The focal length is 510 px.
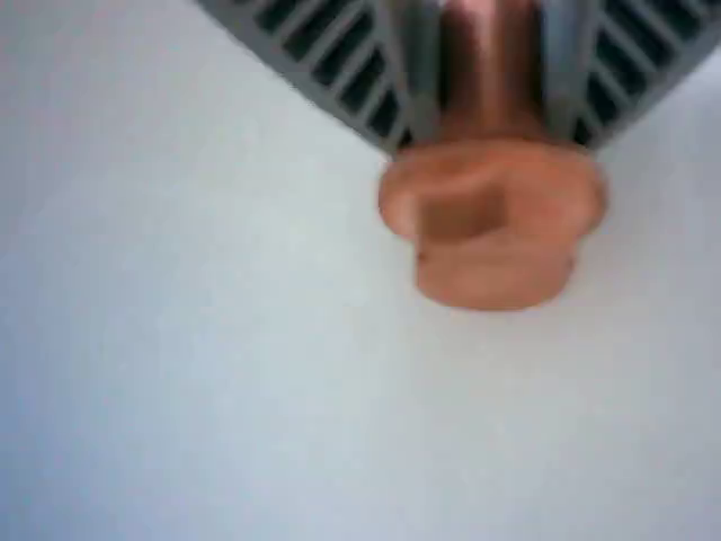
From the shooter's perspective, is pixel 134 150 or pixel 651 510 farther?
pixel 651 510

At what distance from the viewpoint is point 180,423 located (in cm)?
13.8

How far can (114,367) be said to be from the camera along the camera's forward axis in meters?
0.131

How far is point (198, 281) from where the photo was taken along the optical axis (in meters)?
0.129

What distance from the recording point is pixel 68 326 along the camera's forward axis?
0.413 ft

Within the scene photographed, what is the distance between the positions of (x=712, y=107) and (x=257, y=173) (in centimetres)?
13.1

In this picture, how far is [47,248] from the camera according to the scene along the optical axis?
0.396ft

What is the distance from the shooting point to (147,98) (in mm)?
116

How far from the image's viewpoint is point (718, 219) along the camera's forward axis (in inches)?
6.20

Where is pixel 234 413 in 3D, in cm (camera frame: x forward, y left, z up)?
(14.0, 3.4, -3.9)

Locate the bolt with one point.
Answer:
(492, 219)

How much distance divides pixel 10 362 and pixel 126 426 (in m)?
0.032

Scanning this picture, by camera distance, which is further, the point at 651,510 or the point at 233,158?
the point at 651,510

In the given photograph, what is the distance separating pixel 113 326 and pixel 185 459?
0.139 feet

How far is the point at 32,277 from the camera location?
12.2 centimetres

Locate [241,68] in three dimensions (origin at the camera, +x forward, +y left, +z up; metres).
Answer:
(0.119, 0.028, 0.047)

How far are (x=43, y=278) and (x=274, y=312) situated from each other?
0.055 meters
